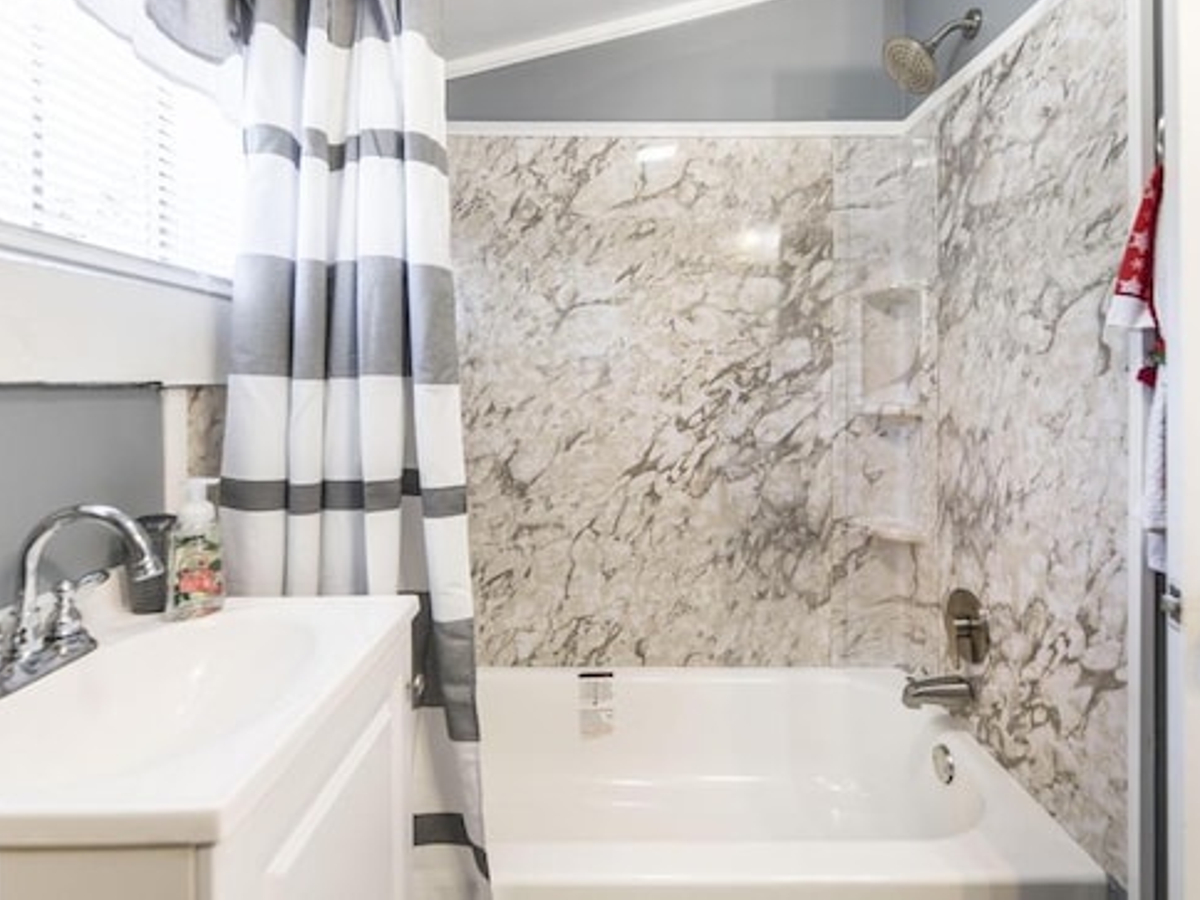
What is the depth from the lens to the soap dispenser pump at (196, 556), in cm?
96.4
